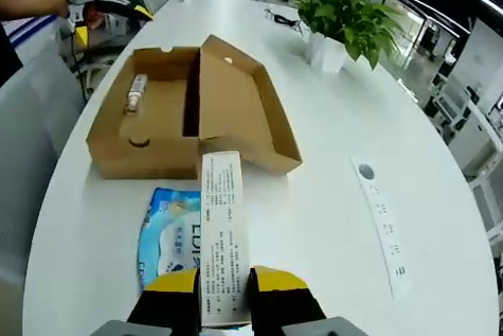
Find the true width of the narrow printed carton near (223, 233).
about 2.5 cm
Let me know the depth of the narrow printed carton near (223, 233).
about 12.2 cm
